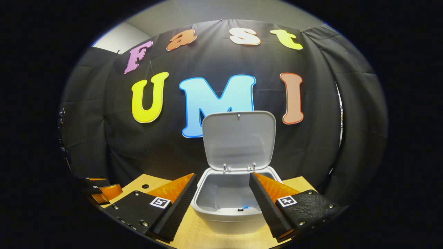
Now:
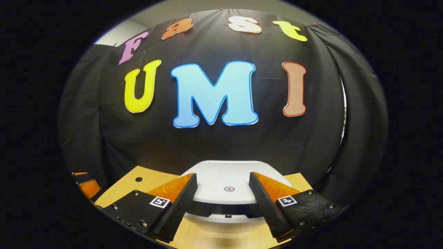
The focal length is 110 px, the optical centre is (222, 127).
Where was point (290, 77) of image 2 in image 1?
[287, 88]
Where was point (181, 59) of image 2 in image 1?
[188, 72]
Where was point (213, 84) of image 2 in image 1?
[218, 97]
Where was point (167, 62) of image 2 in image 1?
[174, 74]
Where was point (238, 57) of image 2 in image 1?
[240, 70]
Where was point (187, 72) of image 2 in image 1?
[195, 86]
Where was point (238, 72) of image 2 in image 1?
[240, 85]
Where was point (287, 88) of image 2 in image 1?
[285, 98]
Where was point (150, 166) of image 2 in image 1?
[157, 174]
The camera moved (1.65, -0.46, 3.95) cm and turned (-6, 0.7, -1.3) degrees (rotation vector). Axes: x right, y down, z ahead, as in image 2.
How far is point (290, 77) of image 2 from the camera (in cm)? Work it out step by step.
Match in image 1: (287, 88)
Lens distortion: too large to triangulate
Depth by eye ≈ 36.5 cm
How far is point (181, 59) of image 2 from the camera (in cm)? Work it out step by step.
Match in image 1: (188, 72)
Lens distortion: too large to triangulate
Depth by eye ≈ 36.8 cm
